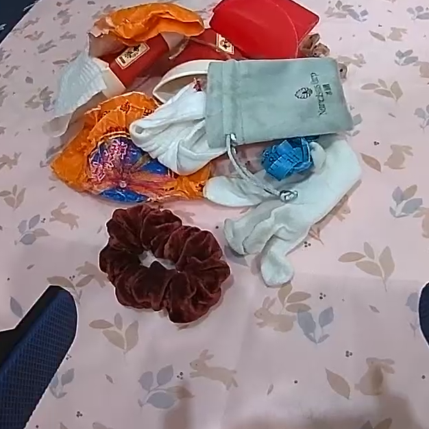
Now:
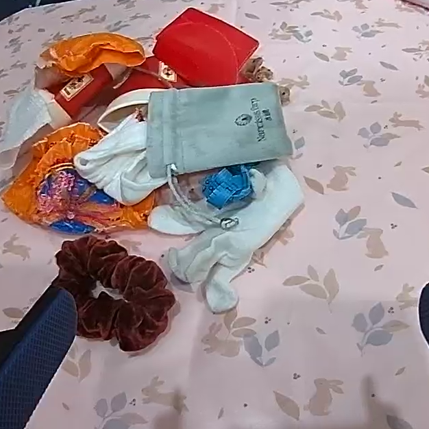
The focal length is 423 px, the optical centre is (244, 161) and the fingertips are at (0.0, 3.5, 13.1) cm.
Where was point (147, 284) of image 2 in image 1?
[202, 254]
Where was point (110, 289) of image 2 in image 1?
[162, 259]
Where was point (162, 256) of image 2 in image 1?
[217, 227]
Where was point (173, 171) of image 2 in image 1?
[232, 141]
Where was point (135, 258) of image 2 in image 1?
[189, 228]
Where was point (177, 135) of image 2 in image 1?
[237, 106]
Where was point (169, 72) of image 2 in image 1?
[227, 44]
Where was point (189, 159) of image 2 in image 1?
[249, 130]
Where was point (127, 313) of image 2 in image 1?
[180, 283]
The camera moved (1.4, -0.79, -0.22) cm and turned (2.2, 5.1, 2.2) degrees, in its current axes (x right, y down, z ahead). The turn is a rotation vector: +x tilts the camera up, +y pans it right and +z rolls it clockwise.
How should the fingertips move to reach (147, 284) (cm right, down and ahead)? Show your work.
Match in image 1: (202, 254)
Lens distortion: too large to triangulate
Estimated depth ≈ 24.3 cm
Right of the camera ≈ -5.9 cm
Down from the camera ≈ 7.4 cm
Offset = (right, down, depth) - fingertips = (-5.9, 7.4, 24.3) - (0.0, 3.5, 13.1) = (-5.9, 3.9, 11.2) cm
Would the fingertips close on that exact spot? no
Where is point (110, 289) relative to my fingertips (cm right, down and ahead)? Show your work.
Match in image 1: (162, 259)
Lens distortion: too large to triangulate
Estimated depth ≈ 25.8 cm
Right of the camera ≈ -8.8 cm
Down from the camera ≈ 8.4 cm
Offset = (right, down, depth) - fingertips = (-8.8, 8.4, 25.8) - (0.0, 3.5, 13.1) = (-8.8, 4.9, 12.7) cm
Would the fingertips close on that exact spot? no
